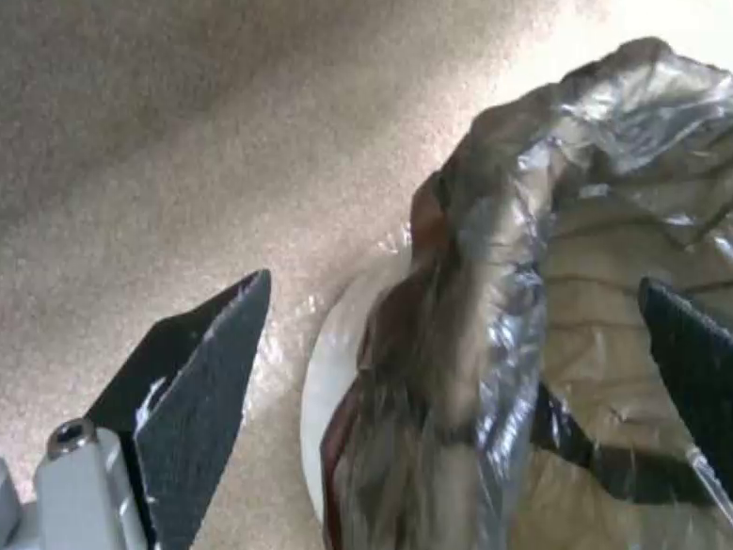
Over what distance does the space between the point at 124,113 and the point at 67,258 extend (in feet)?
0.249

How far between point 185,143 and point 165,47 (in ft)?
0.161

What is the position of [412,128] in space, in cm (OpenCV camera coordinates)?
(4.0, -9.3, 38.7)

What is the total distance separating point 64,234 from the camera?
11.12 inches

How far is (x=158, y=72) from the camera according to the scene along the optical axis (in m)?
0.309

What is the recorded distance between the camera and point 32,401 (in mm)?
270

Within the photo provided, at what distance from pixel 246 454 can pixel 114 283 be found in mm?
117

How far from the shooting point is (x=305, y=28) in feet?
1.157

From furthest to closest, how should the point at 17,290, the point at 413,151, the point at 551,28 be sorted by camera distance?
the point at 551,28, the point at 413,151, the point at 17,290

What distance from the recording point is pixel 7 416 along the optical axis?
0.266m

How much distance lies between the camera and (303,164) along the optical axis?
34.5 cm

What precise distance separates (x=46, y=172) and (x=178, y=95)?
0.084m

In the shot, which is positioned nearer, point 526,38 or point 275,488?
point 275,488

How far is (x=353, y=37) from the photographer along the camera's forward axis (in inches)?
14.54

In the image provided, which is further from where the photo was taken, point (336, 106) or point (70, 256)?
point (336, 106)

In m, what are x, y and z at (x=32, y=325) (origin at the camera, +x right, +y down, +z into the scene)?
(-0.192, 0.022, 0.273)

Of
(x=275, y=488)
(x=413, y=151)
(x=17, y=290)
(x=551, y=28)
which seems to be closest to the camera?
(x=17, y=290)

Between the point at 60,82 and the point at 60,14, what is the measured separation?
31mm

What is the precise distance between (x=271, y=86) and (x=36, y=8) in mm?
140

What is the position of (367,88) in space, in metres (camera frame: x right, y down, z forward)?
(0.001, -0.113, 0.371)

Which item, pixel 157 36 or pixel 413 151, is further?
pixel 413 151

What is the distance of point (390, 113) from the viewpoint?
0.378m

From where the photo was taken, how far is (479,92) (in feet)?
1.392
